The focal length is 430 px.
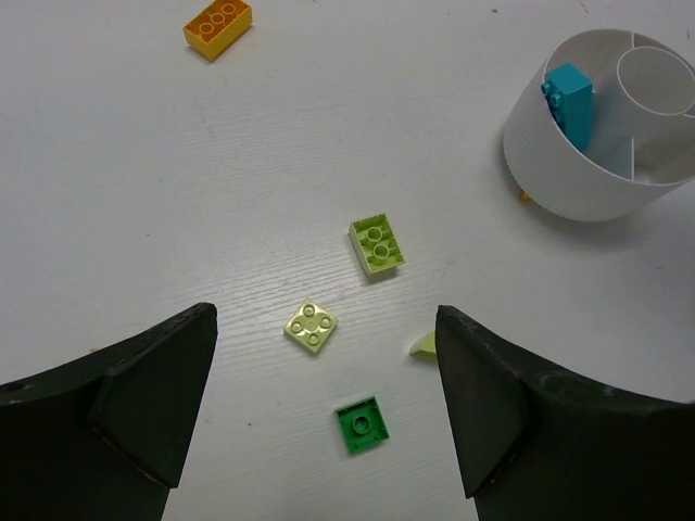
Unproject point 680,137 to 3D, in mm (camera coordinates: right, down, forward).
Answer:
(265, -99, 328)

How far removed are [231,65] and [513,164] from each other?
287 mm

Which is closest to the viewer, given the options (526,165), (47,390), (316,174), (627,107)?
(47,390)

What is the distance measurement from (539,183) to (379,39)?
0.761 ft

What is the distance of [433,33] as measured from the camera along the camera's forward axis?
459mm

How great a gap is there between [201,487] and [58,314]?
177 mm

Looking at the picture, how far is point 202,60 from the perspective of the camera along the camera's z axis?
1.381 feet

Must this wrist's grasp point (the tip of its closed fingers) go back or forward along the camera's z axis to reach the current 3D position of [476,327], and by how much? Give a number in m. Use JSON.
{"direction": "back", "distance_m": 0.030}

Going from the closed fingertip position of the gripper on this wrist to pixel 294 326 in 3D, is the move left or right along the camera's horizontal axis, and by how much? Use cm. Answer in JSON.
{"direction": "left", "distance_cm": 2.9}

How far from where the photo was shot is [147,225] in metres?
0.36

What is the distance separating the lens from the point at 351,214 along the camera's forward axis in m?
0.38

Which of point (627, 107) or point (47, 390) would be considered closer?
point (47, 390)

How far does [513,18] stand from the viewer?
1.561 ft

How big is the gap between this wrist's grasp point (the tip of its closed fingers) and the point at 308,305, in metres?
0.19

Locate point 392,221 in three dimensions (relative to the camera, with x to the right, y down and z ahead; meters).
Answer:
(0.048, -0.039, 0.385)

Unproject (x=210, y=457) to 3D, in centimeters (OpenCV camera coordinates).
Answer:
(-9.6, 14.3, 31.4)

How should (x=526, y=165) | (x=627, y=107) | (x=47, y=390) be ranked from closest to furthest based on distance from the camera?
1. (x=47, y=390)
2. (x=627, y=107)
3. (x=526, y=165)

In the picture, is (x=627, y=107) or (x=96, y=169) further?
(x=96, y=169)

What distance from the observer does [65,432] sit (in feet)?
0.23

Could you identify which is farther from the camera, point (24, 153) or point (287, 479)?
point (24, 153)

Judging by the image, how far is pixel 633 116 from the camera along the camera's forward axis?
306 mm

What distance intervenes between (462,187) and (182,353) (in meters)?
0.34

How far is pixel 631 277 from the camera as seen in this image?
1.279 ft

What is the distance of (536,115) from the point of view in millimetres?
331

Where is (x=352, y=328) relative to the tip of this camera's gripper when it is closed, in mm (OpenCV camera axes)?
(16, 36, 203)

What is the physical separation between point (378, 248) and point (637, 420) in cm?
31.1

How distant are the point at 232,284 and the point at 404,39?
1.041 ft
